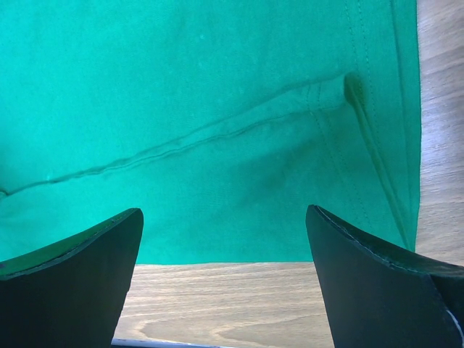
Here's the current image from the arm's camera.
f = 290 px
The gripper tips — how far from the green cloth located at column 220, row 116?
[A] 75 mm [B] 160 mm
A
